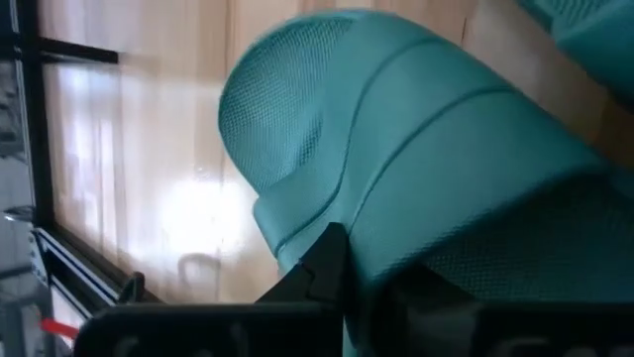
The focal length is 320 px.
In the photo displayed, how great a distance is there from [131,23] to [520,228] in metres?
0.29

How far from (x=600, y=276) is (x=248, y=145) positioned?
0.13 m

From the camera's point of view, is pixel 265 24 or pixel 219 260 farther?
pixel 219 260

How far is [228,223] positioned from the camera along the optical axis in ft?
0.70

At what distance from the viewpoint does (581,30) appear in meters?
0.08

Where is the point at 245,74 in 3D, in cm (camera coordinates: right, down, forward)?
(-3.1, -4.5, 13.4)

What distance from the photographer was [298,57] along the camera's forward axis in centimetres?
12.5

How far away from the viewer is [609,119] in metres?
0.10

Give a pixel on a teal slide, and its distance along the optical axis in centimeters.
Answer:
(416, 178), 7.6 centimeters

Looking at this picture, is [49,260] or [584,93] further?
[49,260]

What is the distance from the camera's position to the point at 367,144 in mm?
93

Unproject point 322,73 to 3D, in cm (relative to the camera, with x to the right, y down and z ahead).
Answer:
(0.1, -4.1, 12.1)

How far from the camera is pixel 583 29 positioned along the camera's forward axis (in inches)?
2.98

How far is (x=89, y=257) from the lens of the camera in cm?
35.1

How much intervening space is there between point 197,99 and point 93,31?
15.6 cm

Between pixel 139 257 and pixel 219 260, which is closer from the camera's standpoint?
pixel 219 260

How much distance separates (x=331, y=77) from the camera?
11.7 cm

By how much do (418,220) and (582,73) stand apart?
86 mm
